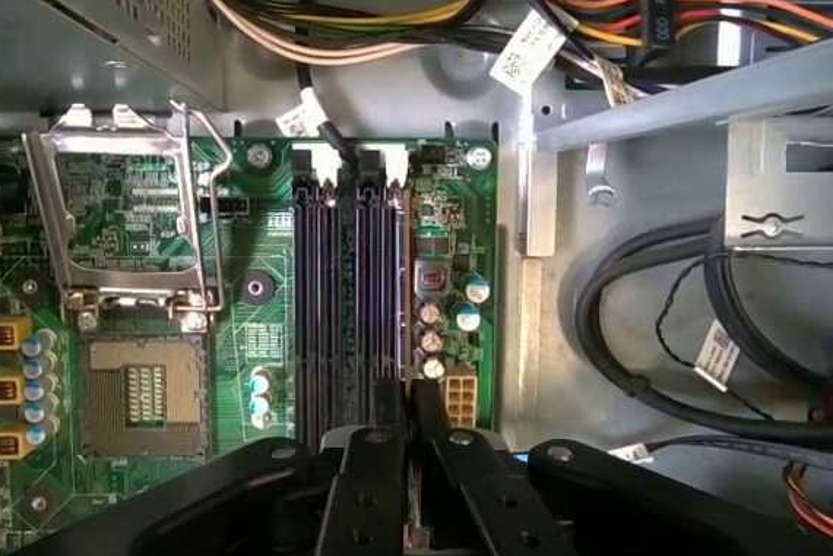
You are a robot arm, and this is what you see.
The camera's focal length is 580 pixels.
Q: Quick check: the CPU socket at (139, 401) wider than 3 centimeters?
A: yes
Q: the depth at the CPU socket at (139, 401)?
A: around 19.4 centimeters
